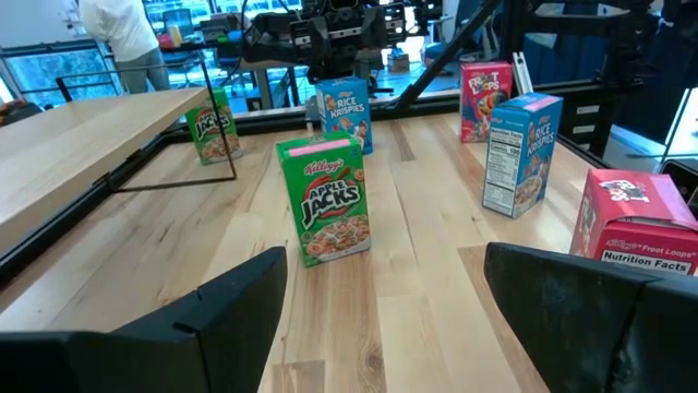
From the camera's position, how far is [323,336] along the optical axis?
287mm

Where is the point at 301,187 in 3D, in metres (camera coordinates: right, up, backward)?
(-0.045, 0.011, -0.319)

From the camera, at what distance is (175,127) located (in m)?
0.790

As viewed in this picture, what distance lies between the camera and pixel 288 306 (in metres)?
0.319

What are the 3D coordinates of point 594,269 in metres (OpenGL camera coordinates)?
(0.049, -0.014, -0.071)

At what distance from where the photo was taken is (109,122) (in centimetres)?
36.7

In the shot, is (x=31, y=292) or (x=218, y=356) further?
(x=31, y=292)

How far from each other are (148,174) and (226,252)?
1.102ft

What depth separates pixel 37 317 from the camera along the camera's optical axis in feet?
1.119

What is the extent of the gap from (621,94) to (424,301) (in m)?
0.738

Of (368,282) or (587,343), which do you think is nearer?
(587,343)

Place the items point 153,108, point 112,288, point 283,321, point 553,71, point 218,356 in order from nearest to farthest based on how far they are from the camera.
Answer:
point 218,356
point 283,321
point 112,288
point 153,108
point 553,71

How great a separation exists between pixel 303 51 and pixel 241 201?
0.261m

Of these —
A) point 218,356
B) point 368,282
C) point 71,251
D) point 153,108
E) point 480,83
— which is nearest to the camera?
point 218,356

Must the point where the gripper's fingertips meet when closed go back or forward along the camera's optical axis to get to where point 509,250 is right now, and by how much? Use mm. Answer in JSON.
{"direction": "back", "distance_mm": 19}

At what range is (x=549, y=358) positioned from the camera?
0.256 feet

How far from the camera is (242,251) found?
39.8 cm

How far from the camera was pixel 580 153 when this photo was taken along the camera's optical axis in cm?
52.4

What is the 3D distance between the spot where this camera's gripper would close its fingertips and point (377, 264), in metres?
0.252

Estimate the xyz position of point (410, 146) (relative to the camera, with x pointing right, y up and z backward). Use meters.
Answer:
(0.102, 0.092, -0.614)

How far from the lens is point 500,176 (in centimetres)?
38.8

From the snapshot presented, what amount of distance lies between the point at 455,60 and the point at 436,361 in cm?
126.8

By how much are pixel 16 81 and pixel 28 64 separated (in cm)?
21.6

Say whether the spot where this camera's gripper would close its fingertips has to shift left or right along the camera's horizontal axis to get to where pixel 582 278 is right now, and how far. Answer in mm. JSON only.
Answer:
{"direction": "right", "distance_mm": 36}

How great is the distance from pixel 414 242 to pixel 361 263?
0.211ft

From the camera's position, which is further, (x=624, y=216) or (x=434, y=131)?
(x=434, y=131)

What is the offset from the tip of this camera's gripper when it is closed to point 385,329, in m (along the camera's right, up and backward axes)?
(0.017, -0.086, -0.178)
